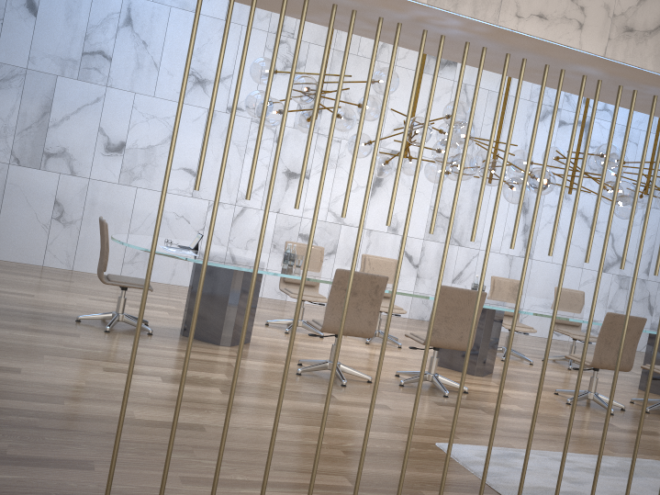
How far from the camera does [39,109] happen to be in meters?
10.7

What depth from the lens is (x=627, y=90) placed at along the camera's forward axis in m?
4.68

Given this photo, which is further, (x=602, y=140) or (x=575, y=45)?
(x=602, y=140)

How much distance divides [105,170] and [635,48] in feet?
27.3

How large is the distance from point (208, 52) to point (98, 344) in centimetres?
559

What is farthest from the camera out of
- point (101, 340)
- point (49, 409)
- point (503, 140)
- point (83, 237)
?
point (503, 140)

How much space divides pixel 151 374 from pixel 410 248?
6869 millimetres

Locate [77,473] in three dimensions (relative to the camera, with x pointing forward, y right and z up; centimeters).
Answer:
(406, -123, -110)

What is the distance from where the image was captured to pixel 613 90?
4757 mm

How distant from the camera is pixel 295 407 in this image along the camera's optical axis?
6.06m

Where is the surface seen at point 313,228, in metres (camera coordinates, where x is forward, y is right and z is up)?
(3.90, -0.08, 0.09)

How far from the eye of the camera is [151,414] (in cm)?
523

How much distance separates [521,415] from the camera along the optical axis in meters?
7.20

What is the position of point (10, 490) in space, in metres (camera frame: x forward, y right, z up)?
(3.72, -1.42, -1.08)

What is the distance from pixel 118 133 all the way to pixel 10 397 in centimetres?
649

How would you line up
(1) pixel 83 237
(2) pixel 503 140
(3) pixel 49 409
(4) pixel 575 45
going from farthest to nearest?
(2) pixel 503 140
(1) pixel 83 237
(3) pixel 49 409
(4) pixel 575 45

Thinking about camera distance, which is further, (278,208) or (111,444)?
(278,208)

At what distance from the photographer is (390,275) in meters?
9.54

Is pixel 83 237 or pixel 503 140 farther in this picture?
pixel 503 140

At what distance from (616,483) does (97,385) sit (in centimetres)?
359

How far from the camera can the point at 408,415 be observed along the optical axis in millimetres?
6435

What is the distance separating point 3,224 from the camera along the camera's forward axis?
10700 millimetres

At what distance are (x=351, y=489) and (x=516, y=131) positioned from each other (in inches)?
370
